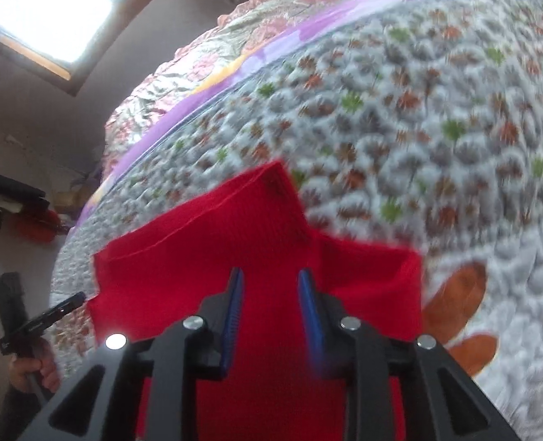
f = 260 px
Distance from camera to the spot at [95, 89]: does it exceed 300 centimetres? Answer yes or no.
No.

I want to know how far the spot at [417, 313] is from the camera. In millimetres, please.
It's about 115 millimetres away.

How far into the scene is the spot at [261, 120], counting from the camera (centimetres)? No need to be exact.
17 centimetres from the camera.

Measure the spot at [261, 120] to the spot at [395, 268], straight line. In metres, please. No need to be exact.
Close to 0.13 metres.

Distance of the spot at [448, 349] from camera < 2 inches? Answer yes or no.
No.

